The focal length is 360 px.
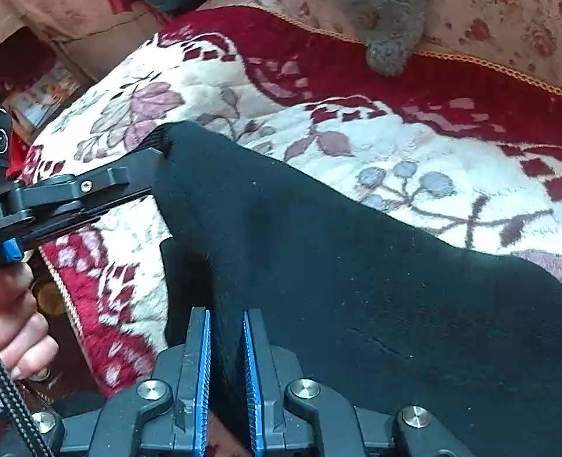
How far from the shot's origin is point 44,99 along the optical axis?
1110mm

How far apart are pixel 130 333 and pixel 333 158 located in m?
0.237

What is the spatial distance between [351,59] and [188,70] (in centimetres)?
23.2

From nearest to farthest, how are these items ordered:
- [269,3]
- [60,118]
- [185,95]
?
[185,95] → [269,3] → [60,118]

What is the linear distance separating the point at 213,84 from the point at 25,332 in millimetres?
400

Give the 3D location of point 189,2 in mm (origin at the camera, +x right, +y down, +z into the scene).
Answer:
(-243, -676, 890)

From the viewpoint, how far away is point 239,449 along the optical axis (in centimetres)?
17.8

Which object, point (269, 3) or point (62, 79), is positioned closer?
point (269, 3)

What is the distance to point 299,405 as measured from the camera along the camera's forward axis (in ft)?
0.240

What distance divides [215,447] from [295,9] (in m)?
0.576

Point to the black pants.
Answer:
(390, 310)

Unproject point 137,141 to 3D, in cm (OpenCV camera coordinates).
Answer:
(-18.7, -11.7, 44.0)

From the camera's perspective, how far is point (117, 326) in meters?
0.296

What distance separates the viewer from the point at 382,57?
0.376 metres

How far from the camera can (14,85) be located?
98.1cm

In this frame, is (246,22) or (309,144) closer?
(309,144)

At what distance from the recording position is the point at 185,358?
0.291 feet

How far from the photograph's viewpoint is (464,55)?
329 mm
